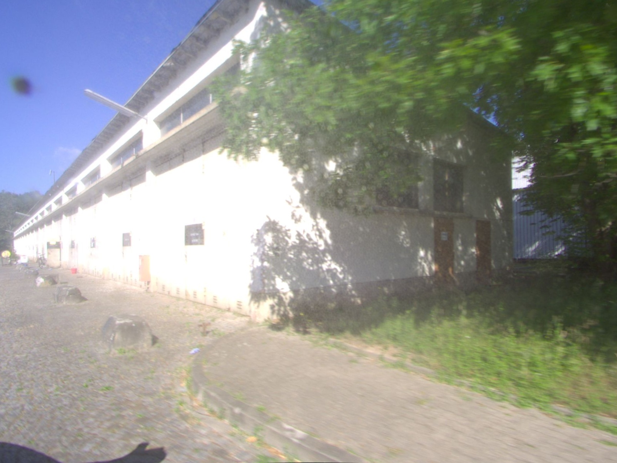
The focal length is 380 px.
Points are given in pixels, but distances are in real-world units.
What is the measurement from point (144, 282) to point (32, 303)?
2939mm

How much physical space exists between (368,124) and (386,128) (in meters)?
0.17

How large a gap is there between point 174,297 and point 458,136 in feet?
29.3

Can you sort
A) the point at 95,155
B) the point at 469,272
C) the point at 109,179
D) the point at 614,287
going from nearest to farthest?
the point at 614,287, the point at 469,272, the point at 109,179, the point at 95,155

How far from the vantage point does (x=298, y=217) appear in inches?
269

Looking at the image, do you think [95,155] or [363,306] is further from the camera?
[95,155]

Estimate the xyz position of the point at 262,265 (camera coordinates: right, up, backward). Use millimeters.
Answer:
(-776, -552, -6412)

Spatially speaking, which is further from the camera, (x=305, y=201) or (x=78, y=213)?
(x=78, y=213)

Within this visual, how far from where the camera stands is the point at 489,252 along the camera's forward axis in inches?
450

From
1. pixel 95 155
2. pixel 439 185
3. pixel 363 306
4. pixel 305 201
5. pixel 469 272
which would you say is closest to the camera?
pixel 305 201

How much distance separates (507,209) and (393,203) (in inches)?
227

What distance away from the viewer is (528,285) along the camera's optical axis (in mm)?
10769

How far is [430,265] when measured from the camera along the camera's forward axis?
372 inches

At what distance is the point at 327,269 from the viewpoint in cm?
723

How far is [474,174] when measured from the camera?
1096 centimetres

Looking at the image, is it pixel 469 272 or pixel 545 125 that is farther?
pixel 469 272

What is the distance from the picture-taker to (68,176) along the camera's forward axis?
22.8 metres

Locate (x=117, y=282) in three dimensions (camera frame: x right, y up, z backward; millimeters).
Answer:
(-7209, -1857, -14310)

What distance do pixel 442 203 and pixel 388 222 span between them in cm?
388

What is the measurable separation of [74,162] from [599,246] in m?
22.3

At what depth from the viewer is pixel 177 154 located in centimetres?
987

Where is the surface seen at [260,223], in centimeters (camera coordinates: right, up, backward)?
(-83, 12, -650)

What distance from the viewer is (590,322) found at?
5.63 m
